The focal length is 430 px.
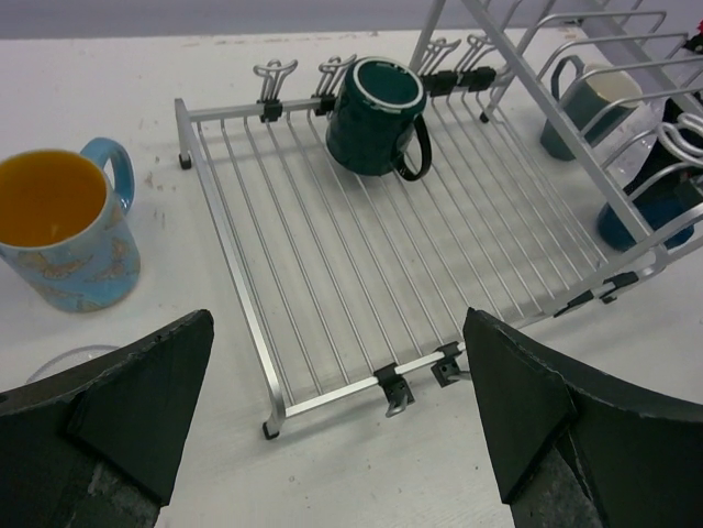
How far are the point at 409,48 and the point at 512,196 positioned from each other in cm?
29.2

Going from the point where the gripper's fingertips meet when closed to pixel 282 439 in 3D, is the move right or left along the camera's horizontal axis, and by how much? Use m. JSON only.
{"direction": "left", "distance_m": 0.055}

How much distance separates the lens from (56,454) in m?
0.074

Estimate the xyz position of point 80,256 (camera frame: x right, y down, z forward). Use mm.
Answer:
(-194, -7, 297)

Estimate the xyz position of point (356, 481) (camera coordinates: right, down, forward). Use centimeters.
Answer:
(-0.2, 17.7, 35.4)

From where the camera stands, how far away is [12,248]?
268mm

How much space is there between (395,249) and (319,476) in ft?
0.783

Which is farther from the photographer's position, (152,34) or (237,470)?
(152,34)

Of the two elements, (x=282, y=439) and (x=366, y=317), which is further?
(x=366, y=317)

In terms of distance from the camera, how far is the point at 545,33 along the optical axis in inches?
30.69

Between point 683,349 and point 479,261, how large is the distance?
267mm

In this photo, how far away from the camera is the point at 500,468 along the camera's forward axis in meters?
0.111

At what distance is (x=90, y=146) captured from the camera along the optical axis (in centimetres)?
32.8

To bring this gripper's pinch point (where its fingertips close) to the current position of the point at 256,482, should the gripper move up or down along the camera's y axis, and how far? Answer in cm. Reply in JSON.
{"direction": "down", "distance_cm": 14.5}

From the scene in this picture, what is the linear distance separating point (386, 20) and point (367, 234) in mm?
427

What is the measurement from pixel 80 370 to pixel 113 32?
0.610 m

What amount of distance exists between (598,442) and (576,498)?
15mm

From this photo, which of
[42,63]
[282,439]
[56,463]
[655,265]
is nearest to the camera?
[56,463]

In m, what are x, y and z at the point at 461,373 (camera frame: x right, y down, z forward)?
(0.085, 0.087, 0.350)

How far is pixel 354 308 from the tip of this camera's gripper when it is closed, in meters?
0.280

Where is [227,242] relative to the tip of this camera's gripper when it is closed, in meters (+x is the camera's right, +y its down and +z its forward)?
(-0.091, -0.043, 0.177)

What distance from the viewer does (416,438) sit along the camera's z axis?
1.251 ft

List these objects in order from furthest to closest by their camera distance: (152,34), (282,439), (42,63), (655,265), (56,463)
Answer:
(152,34), (42,63), (655,265), (282,439), (56,463)

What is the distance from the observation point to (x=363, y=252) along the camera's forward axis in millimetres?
462

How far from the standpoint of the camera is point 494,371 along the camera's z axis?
0.376 feet

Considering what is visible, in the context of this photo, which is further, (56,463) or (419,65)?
(419,65)

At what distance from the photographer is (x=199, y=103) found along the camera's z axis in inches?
19.94
